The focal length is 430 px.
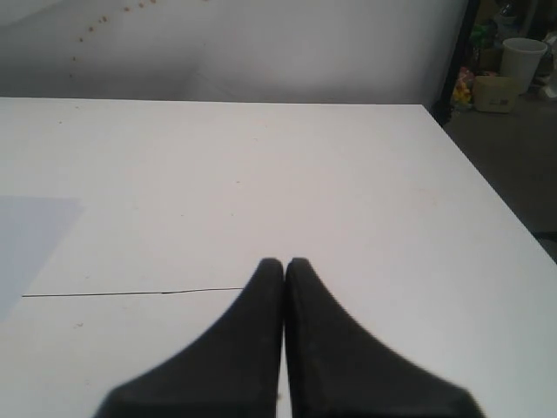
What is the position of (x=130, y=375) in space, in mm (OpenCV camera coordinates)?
(-96, 121, 284)

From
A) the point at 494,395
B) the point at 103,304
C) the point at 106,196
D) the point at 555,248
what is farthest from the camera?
the point at 555,248

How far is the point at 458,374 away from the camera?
11.76 inches

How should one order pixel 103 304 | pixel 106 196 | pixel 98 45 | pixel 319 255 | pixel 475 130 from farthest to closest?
pixel 475 130 → pixel 98 45 → pixel 106 196 → pixel 319 255 → pixel 103 304

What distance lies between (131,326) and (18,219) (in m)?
0.181

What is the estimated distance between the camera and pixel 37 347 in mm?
297

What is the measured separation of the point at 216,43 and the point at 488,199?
0.459 m

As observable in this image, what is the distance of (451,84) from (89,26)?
0.605 m

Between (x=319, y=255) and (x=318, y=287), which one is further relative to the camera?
(x=319, y=255)

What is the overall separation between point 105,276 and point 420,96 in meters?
0.602

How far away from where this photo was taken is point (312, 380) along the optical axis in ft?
0.197

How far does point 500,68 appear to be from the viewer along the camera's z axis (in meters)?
2.893

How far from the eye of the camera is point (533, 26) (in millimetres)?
3389

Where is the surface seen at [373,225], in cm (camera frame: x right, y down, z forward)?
(9.7, 3.6, 43.2)

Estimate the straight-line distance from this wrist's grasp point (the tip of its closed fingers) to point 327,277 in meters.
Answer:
0.255

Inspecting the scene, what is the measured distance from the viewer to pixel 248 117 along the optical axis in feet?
2.080

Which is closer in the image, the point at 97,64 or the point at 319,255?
the point at 319,255

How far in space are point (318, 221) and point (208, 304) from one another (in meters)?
0.147

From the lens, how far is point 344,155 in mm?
552

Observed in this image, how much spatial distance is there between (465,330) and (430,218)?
0.470 ft

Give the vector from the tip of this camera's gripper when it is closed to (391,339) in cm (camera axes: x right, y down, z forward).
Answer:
(8.2, 7.6, 19.9)

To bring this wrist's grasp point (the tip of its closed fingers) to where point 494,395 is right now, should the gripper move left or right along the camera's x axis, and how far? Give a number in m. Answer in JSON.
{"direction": "right", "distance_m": 0.142}

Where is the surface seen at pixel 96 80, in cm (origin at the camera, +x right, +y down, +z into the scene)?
(-29.7, -18.0, 70.9)

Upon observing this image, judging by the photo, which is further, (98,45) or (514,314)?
(98,45)

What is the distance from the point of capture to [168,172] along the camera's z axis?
0.494 metres

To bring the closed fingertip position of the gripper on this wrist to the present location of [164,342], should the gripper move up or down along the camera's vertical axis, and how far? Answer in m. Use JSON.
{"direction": "down", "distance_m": 0.074}

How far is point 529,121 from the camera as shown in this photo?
2.499 meters
